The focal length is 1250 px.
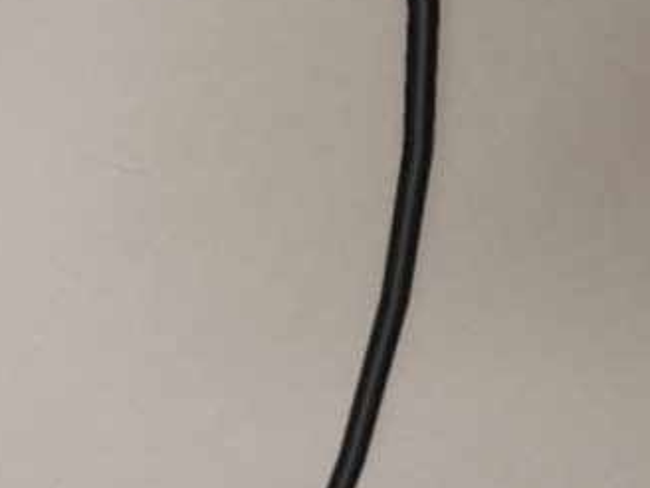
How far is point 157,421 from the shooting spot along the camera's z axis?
245 mm

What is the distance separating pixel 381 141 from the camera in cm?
22.9

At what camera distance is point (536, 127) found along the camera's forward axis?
0.230 meters

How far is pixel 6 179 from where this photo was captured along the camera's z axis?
0.226 metres

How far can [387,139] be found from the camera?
0.229 metres

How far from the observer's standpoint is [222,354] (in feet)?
0.790

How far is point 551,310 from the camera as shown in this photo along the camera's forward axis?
0.796 ft

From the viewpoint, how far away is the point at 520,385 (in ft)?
0.812

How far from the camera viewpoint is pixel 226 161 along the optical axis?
228 millimetres
